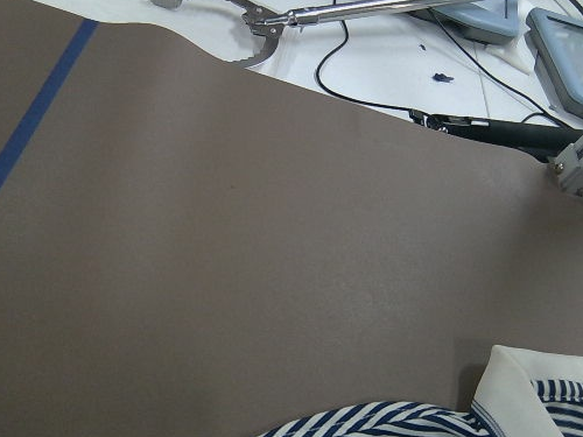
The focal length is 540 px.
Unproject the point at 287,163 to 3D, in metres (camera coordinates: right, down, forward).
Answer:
(-0.003, -0.036, 0.356)

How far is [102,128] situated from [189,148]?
0.05 metres

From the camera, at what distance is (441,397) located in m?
0.29

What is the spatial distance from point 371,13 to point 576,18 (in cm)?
46.7

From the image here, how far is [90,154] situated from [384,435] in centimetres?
22.0

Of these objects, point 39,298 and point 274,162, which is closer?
point 39,298

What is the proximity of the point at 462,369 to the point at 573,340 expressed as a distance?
3.57 inches

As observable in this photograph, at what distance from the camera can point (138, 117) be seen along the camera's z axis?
0.34m

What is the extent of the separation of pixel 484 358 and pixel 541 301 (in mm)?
71

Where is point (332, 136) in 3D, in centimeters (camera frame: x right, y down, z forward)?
(2.9, -5.8, 38.6)

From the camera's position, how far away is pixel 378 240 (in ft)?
1.11

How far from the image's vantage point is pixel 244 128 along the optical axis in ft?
1.19

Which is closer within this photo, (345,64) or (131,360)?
(131,360)

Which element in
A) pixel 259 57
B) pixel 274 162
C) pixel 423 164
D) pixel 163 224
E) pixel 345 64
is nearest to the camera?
pixel 163 224

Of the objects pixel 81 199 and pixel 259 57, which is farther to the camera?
pixel 259 57

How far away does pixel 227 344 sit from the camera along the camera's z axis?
267mm

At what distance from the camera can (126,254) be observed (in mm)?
280

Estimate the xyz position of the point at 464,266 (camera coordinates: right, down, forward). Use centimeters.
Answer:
(11.1, 3.1, 34.9)

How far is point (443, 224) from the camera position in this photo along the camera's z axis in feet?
1.20

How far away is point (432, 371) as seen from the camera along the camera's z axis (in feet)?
0.97

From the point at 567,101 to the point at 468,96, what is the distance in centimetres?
15.0

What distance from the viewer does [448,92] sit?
67.0 centimetres

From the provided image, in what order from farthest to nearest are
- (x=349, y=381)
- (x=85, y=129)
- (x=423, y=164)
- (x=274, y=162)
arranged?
(x=423, y=164)
(x=274, y=162)
(x=85, y=129)
(x=349, y=381)
